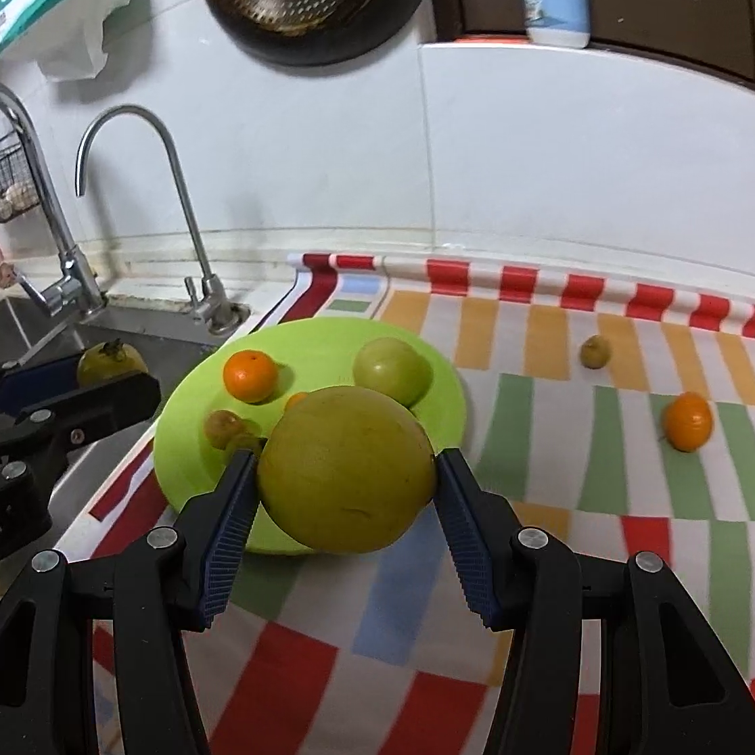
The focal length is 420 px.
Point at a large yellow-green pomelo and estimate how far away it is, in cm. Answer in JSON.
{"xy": [346, 470], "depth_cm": 9.8}
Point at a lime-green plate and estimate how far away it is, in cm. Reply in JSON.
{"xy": [315, 351], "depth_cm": 35.0}
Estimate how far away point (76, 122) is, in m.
0.466
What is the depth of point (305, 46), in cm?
30.1
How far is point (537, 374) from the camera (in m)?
0.304
